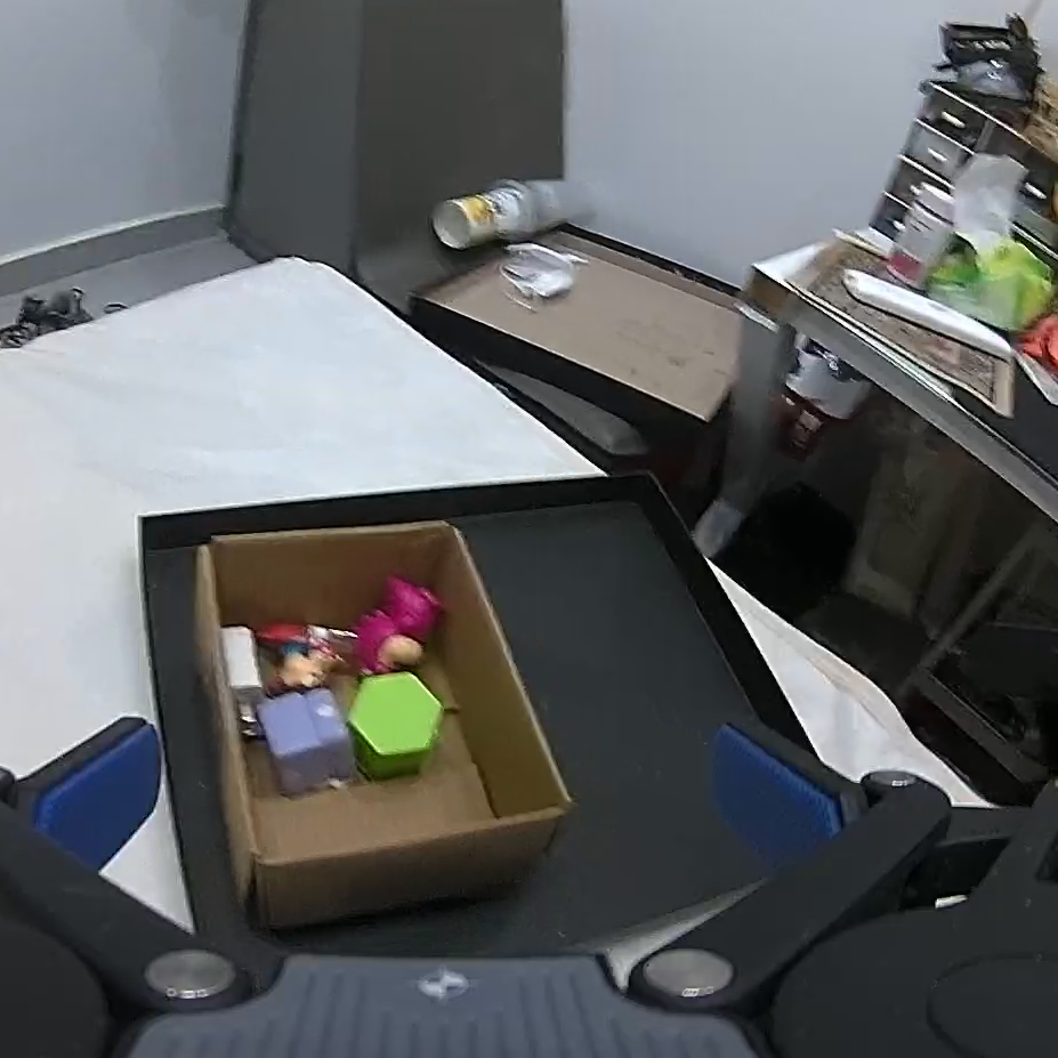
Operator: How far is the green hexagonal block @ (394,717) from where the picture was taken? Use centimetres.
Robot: approximately 46.6 centimetres
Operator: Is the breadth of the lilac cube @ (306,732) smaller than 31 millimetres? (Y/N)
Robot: N
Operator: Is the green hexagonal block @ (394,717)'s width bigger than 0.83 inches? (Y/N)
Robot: Y
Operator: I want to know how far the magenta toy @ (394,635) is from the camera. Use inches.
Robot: approximately 20.4 inches
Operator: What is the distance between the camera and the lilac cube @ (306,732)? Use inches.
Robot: approximately 17.9 inches
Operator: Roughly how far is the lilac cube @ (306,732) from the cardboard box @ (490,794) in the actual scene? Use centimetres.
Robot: approximately 11.4 centimetres
